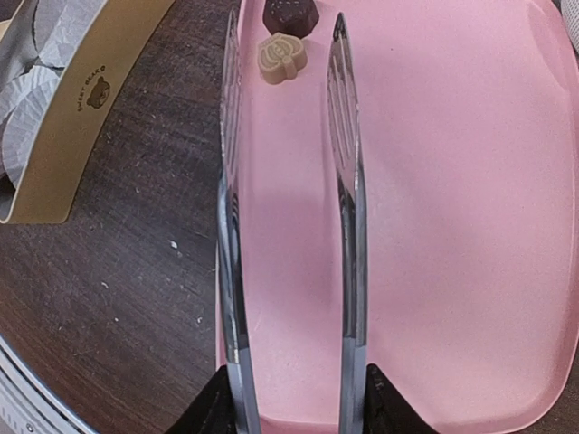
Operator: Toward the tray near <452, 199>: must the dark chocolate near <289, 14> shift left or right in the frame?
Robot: right
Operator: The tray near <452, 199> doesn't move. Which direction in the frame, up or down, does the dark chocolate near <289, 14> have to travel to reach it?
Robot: down
